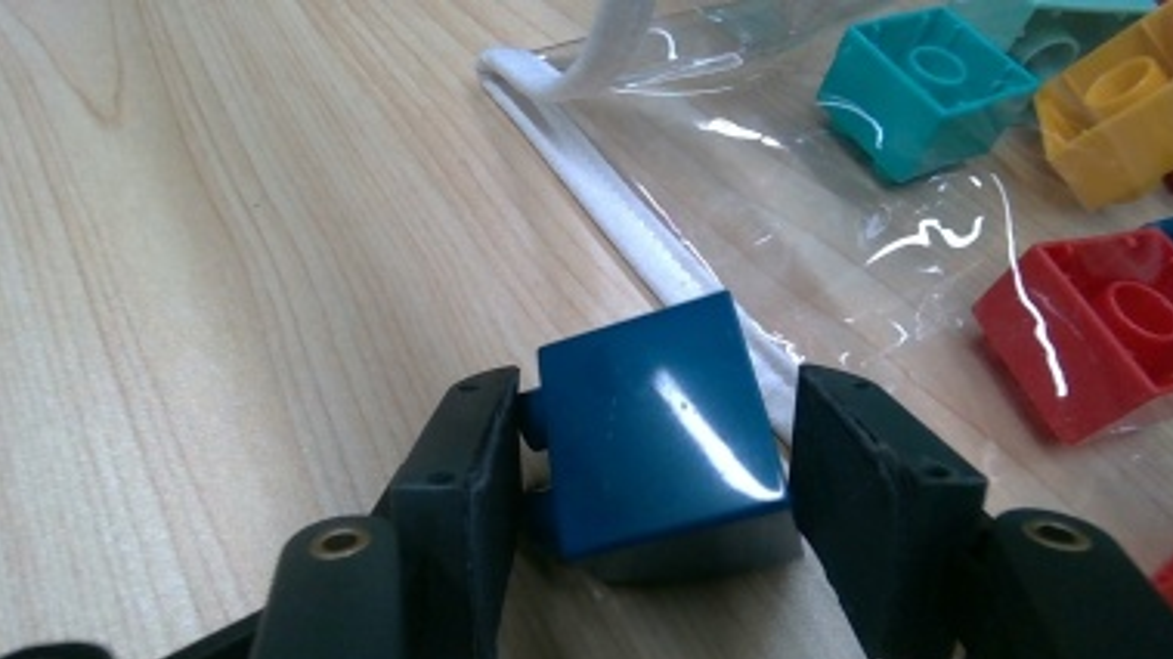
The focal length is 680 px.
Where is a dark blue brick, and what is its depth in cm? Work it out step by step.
Pixel: (651, 443)
Endpoints: (547, 484), (770, 420)
Apparent size = √((770 − 547)² + (484 − 420)²) = 232 px
True size ≈ 2.8 cm
Distance = focal length × true size ÷ apparent size = 680 × 2.8 ÷ 232 = 8.2 cm
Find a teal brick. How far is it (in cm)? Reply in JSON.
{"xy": [917, 85], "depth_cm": 13.9}
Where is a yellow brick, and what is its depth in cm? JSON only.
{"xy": [1137, 100], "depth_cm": 14.3}
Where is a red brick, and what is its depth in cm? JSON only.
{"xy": [1125, 326], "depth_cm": 11.2}
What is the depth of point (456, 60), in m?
0.16
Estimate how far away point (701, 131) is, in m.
0.16
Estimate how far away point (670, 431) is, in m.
0.08
